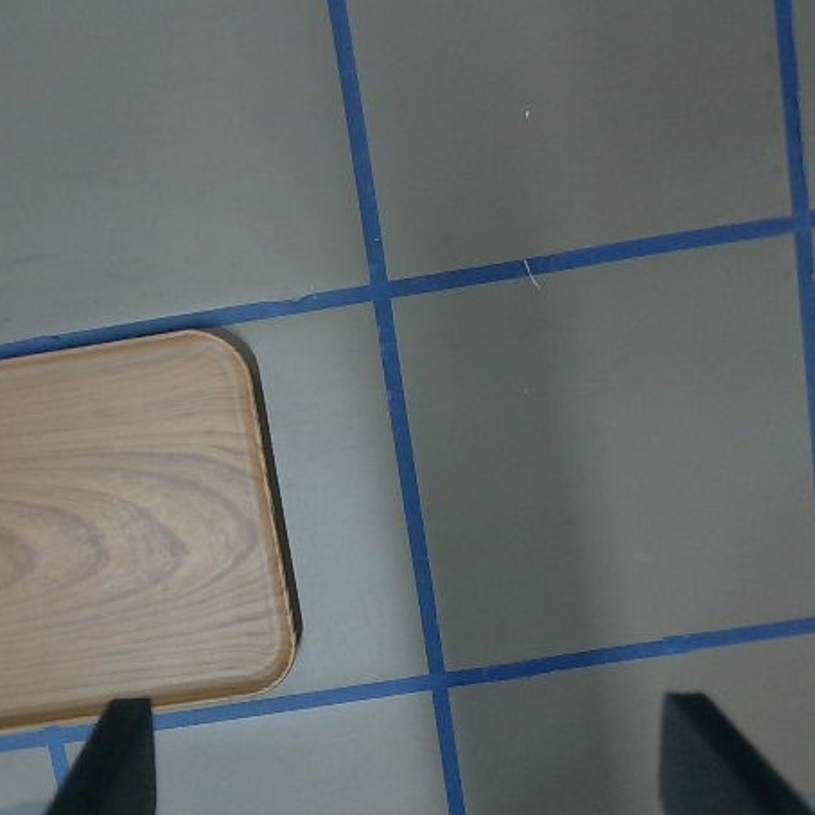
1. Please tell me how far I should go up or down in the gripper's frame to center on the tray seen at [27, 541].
Down: 0.052 meters
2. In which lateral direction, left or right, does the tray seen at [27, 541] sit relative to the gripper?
Left
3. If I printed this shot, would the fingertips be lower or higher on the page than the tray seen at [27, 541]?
Lower
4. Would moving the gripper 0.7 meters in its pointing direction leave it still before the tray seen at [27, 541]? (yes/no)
No
